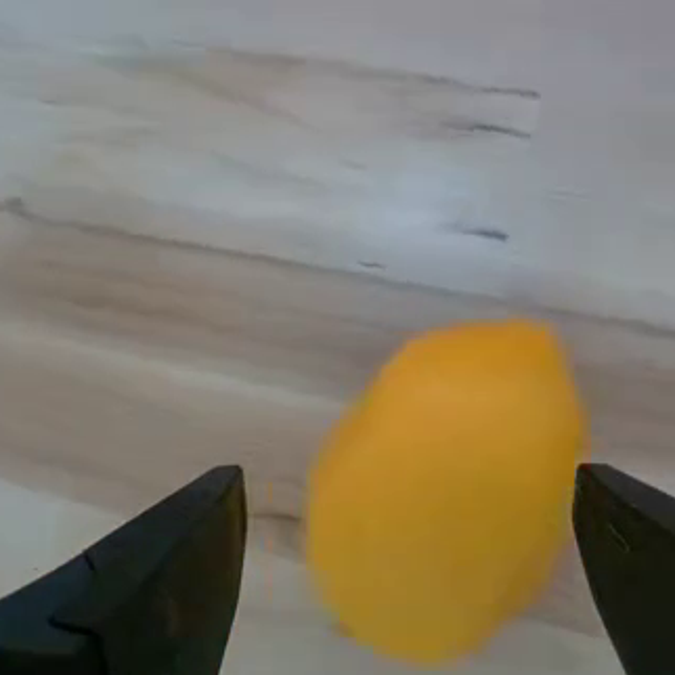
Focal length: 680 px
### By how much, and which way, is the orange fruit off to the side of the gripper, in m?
0.006 m right

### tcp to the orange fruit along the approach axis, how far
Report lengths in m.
0.018 m

